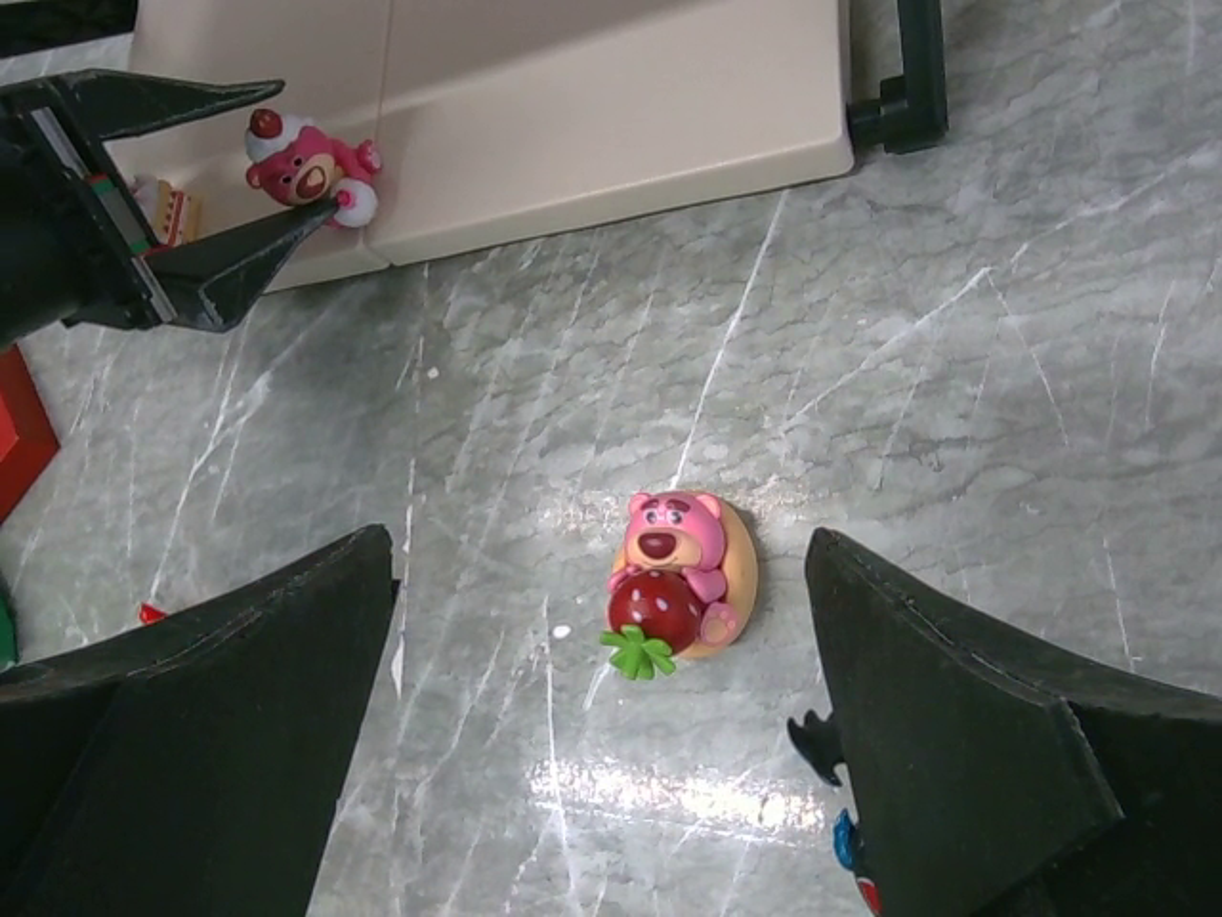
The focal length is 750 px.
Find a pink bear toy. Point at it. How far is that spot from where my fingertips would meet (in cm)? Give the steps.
Where the fingertips would meet: at (598, 547), depth ≈ 14.9 cm
Pink bear toy: at (298, 163), depth ≈ 33.6 cm
Ahead = object depth − fingertip depth = 33.6 − 14.9 = 18.7 cm
Right of the fingertips ≈ -14.2 cm
Down from the fingertips ≈ -15.0 cm
Straight-line distance = √(ahead² + right² + down²) = √(18.7² + (-14.2)² + (-15.0)²) = 27.9 cm
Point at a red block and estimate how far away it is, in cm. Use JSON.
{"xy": [31, 440], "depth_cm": 48.0}
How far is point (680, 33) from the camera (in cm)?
31.0
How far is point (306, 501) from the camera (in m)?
0.39
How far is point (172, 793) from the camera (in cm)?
7.8
